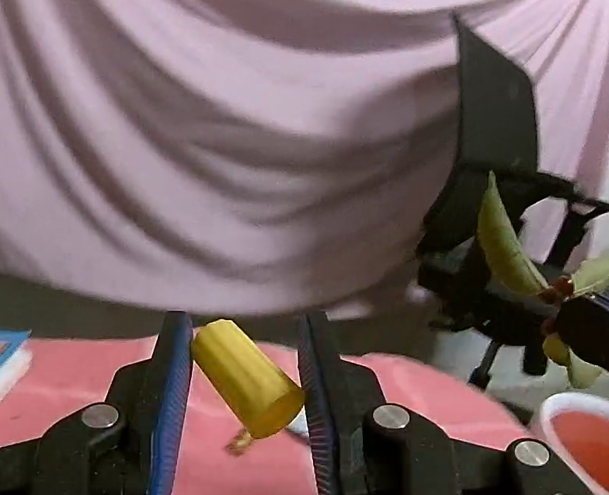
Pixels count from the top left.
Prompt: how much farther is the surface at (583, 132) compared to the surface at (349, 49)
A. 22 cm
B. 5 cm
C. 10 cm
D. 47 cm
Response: A

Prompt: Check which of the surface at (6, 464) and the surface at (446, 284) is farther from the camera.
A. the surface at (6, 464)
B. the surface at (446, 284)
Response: B

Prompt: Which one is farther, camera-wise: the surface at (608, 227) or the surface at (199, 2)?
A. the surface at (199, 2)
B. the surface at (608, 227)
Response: B

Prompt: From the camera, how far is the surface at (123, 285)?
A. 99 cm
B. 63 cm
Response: A

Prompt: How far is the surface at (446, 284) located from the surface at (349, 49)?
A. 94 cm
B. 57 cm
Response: B

